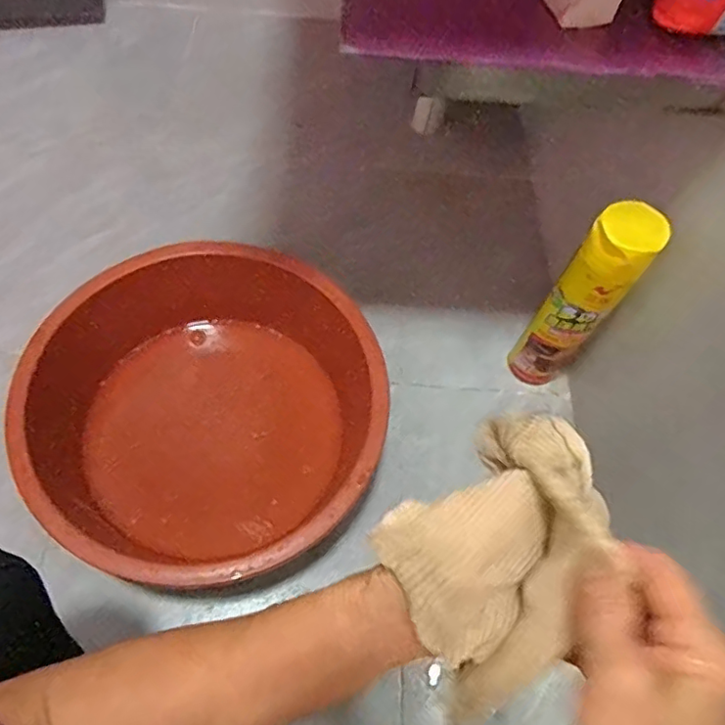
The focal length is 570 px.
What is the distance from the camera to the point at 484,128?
37.05 inches

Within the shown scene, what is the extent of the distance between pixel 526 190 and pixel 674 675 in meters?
0.84

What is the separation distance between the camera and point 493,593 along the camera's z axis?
0.986 ft

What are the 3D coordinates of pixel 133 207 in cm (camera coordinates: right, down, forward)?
(-37.2, -25.2, 90.1)

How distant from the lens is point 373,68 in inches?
36.78

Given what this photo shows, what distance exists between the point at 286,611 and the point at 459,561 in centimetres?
9.4

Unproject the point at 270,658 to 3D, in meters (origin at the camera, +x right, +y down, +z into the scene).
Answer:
(-0.047, 0.150, 0.285)

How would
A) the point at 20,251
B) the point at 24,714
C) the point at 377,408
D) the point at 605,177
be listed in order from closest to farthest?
the point at 24,714 < the point at 377,408 < the point at 20,251 < the point at 605,177

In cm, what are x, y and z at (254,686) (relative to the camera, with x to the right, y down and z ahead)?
(-5.4, 16.2, 28.2)

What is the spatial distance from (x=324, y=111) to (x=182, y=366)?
0.52 m

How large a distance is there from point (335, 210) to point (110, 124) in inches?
16.23

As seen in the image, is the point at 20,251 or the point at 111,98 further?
the point at 111,98

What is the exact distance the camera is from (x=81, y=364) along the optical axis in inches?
25.44

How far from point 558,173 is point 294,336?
0.51 m

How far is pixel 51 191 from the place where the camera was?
2.929 feet

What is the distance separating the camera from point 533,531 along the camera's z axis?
30.2 cm

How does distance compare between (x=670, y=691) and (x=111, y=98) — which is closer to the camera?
(x=670, y=691)

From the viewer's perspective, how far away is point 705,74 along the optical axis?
1.452 ft

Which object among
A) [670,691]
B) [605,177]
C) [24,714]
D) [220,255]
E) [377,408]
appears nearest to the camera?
[670,691]

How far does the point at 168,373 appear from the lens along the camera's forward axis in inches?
27.55

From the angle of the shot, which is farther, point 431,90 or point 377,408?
point 431,90

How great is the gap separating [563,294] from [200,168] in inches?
24.47

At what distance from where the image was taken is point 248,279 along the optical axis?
27.91 inches
